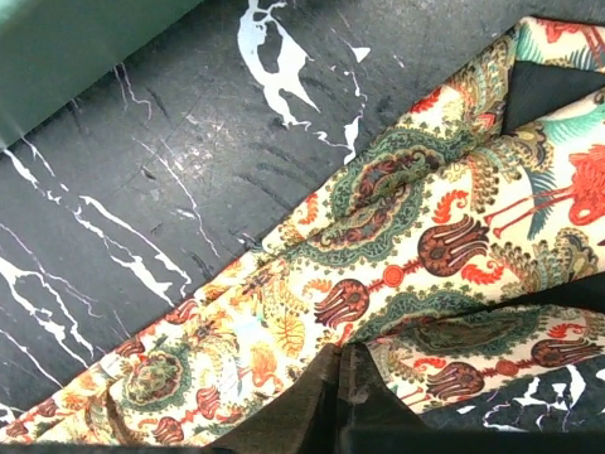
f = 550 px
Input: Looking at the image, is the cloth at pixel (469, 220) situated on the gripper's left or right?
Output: Right.
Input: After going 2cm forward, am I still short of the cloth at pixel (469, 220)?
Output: Nope.
